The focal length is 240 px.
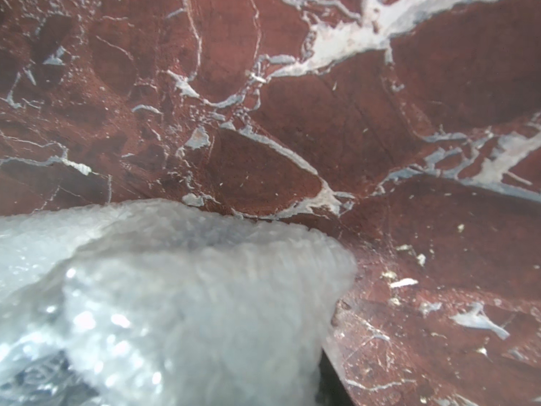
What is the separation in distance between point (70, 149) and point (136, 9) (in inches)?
3.33

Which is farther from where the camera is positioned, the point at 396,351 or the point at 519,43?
the point at 396,351

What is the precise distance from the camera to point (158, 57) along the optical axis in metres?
0.122

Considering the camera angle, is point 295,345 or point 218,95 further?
point 218,95

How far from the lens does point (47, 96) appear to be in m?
0.139

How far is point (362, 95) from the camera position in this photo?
0.110 m

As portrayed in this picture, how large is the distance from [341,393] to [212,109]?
0.119 metres

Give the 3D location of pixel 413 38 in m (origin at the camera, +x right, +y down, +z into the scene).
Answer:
(0.059, -0.063, 0.102)

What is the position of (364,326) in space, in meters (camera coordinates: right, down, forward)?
(0.052, 0.063, 0.135)

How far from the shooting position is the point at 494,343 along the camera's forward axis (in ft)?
0.409

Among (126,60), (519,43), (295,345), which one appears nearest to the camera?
(295,345)

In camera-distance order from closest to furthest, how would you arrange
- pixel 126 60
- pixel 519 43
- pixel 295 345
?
pixel 295 345 < pixel 519 43 < pixel 126 60

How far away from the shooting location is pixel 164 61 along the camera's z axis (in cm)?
12.2

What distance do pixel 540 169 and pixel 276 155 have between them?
111mm

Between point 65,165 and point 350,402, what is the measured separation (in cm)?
18.4

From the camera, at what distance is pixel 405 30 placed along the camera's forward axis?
3.99 inches

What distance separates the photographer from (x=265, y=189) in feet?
0.419

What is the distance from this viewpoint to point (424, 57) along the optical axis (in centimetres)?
10.2

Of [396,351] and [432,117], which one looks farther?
[396,351]

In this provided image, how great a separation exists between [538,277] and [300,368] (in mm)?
125

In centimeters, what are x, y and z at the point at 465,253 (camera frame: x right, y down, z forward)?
(9.2, 2.2, 11.7)

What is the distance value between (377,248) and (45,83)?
0.669ft

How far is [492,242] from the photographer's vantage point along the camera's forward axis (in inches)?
4.50
